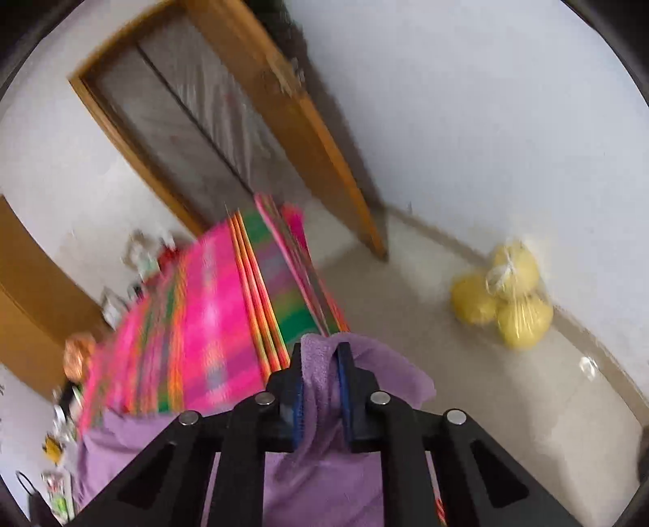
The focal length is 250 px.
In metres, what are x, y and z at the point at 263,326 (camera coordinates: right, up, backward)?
(-0.048, -0.033, -0.197)

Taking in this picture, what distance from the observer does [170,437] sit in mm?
54

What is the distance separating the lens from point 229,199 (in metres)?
1.71

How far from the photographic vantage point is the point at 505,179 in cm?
48.7

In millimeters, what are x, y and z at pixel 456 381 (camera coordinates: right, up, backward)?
(435, -314, -686)

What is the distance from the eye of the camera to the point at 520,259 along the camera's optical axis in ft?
1.86

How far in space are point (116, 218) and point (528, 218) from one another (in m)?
1.98

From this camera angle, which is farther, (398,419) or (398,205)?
(398,205)

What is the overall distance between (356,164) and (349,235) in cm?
40.3

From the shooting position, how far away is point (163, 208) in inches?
50.33

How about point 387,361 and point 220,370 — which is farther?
point 220,370

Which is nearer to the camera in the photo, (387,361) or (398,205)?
(387,361)

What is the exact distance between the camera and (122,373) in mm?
260

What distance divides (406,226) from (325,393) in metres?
1.17

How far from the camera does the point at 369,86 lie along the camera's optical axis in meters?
0.66

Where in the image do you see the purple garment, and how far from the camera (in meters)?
(320,372), 0.099 meters

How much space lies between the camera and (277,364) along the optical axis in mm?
169

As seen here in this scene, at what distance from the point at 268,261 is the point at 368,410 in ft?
0.65
